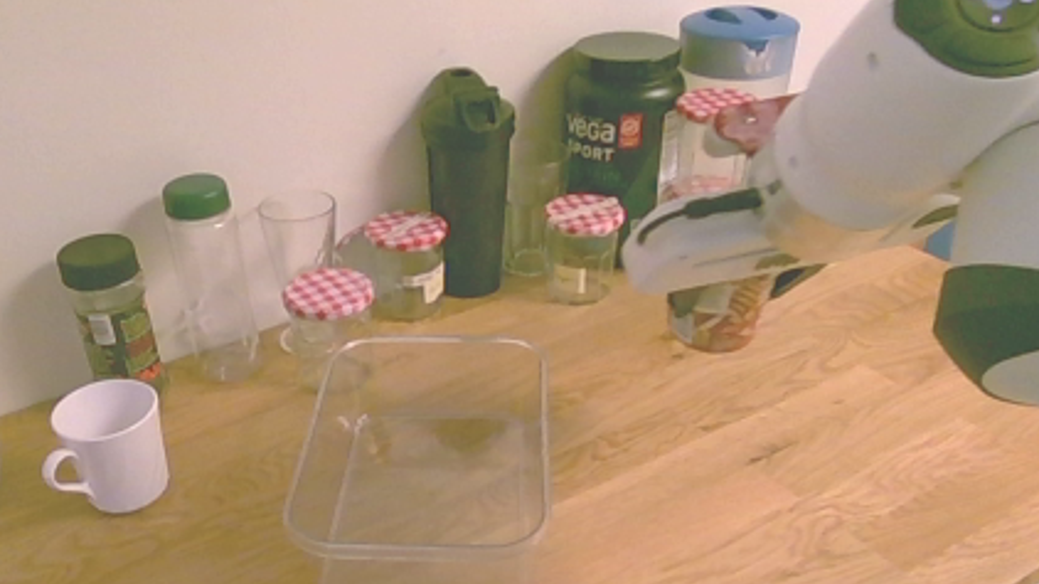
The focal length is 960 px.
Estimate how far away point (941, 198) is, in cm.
52.3
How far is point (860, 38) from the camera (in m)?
0.412
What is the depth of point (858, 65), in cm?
41.5
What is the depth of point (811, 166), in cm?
47.5
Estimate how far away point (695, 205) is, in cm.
53.7
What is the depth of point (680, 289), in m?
0.602
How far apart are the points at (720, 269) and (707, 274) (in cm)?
0.8
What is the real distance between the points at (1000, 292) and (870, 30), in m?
0.124
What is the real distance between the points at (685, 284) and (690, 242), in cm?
5.4
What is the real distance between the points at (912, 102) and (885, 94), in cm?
1.2
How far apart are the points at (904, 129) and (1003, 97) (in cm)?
3.7
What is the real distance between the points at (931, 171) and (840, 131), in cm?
4.4
